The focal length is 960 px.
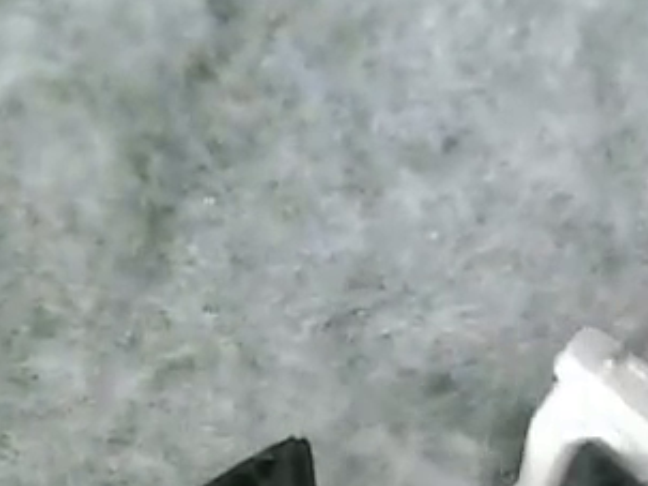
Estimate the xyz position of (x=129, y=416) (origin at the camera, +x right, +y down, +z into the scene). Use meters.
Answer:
(-0.028, 0.025, 0.143)

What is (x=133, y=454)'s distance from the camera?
145 millimetres

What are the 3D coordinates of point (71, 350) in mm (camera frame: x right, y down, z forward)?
(-36, 15, 139)

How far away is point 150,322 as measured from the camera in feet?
0.45

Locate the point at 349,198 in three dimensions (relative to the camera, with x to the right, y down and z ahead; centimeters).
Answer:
(0.3, -0.6, 12.6)

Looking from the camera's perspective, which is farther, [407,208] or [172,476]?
[172,476]

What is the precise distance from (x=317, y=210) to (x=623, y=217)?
0.130 ft

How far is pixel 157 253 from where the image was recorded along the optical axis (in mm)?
132

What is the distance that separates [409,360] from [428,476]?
0.02 m

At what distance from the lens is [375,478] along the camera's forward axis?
142mm

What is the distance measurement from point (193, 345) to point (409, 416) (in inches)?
1.28

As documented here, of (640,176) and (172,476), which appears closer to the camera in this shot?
(640,176)

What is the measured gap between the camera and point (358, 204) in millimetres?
126

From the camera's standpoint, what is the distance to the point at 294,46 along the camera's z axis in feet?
0.39

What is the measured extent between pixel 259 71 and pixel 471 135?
27mm

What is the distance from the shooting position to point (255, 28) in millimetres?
119

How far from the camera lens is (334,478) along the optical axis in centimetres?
14.3

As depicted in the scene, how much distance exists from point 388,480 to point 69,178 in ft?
0.20

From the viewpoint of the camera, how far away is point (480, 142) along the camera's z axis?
12.1cm

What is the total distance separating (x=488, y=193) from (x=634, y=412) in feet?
0.11
